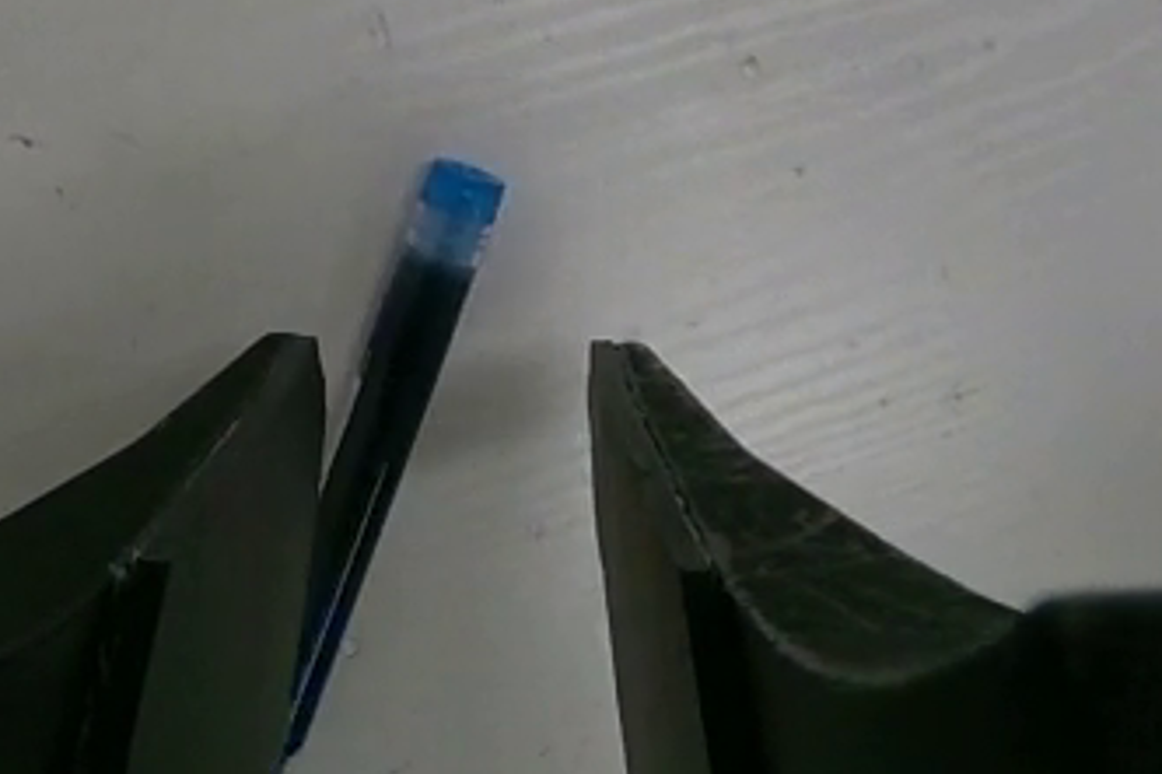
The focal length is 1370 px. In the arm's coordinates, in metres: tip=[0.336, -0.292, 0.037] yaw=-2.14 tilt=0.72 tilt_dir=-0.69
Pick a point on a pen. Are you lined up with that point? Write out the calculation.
Pen: pixel (460, 197)
Where the gripper would land if it went straight down: (440, 323)
Gap right in the picture ≈ 0.003 m
Gap up in the picture ≈ 0.016 m
Picture right, in the arm's axes = (cos(yaw), sin(yaw)) = (cos(-2.14), sin(-2.14)) = (-0.539, -0.842)
Picture up, in the arm's axes = (-sin(yaw), cos(yaw)) = (0.842, -0.539)
Move = gap right · picture right + gap up · picture up = 0.003 · (-0.539, -0.842) + 0.016 · (0.842, -0.539) = (0.012, -0.011) m
Target = tip + move = (0.336, -0.292) + (0.012, -0.011) = (0.348, -0.303) m
Distance to move = √(0.012² + (-0.011)²) = 0.016 m
Lined up (within 0.02 m)? 0.016 < 0.02, so yes
